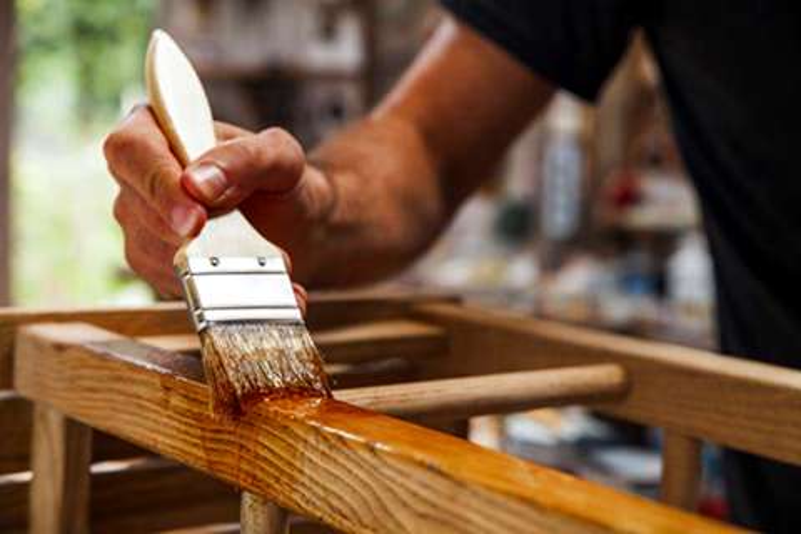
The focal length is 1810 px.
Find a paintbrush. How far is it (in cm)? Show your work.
Location: (229, 267)
Endpoints: (156, 30), (272, 394)
Apparent size = sqrt((272 - 156)^2 + (394 - 30)^2) = 382 px
Physical size: about 17.4 cm
Distance = focal length * physical size / apparent size = 1810 * 17.4 / 382 = 82.4 cm
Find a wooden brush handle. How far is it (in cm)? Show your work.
Location: (191, 144)
Endpoints: (154, 32), (232, 256)
Apparent size = sqrt((232 - 154)^2 + (256 - 32)^2) = 237 px
Physical size: about 12.0 cm
Distance = focal length * physical size / apparent size = 1810 * 12.0 / 237 = 91.6 cm
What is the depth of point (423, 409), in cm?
88.6
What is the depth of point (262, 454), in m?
0.777
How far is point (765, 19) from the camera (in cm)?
125.1
